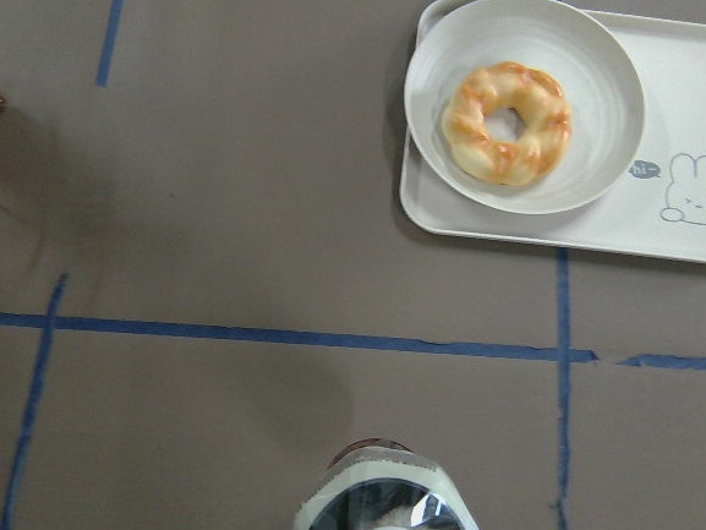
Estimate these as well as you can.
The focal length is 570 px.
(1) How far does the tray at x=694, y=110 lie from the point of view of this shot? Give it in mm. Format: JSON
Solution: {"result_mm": 497}
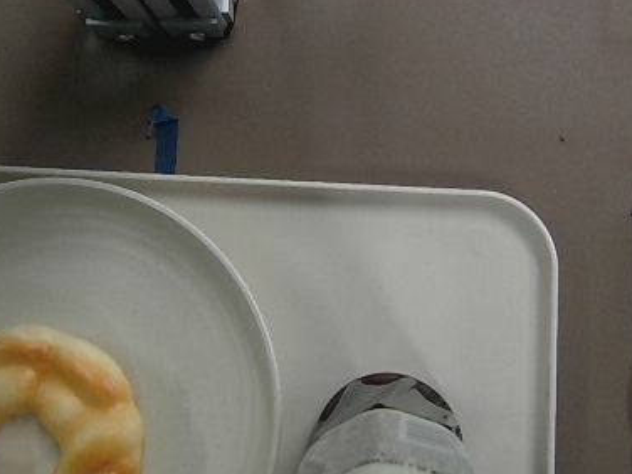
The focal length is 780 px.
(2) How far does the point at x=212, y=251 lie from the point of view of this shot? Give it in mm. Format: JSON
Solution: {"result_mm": 333}
